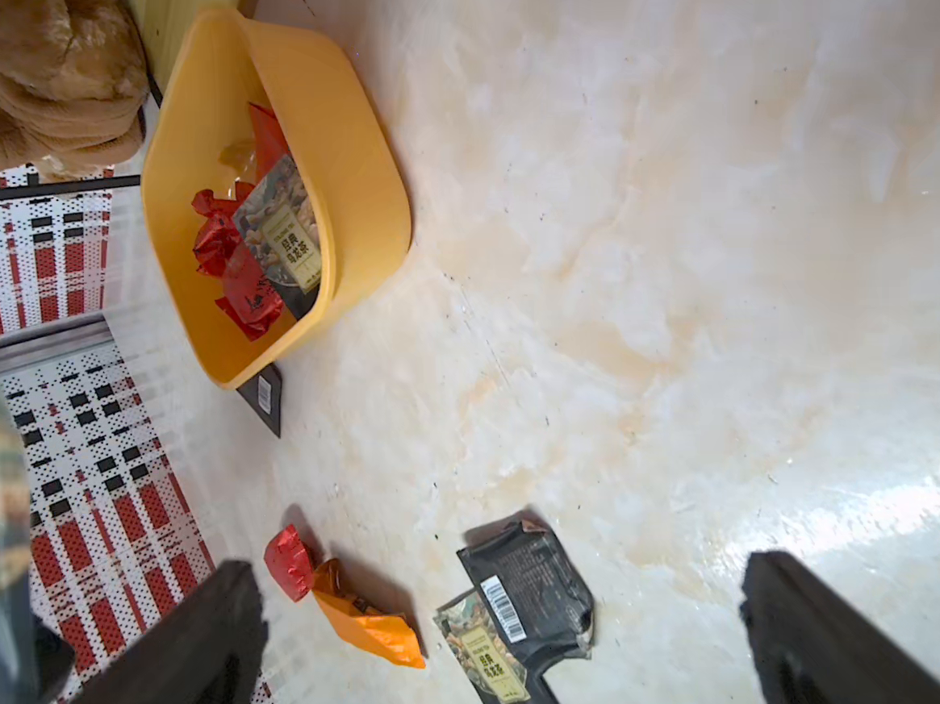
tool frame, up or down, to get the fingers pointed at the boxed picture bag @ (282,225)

down

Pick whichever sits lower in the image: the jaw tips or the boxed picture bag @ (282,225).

the jaw tips

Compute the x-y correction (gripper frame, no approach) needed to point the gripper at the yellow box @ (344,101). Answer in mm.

80 millimetres to the left, 46 millimetres up

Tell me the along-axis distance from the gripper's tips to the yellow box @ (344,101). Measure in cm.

22.5 centimetres

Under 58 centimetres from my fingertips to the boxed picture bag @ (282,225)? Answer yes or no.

yes

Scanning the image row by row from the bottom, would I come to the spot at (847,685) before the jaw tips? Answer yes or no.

yes

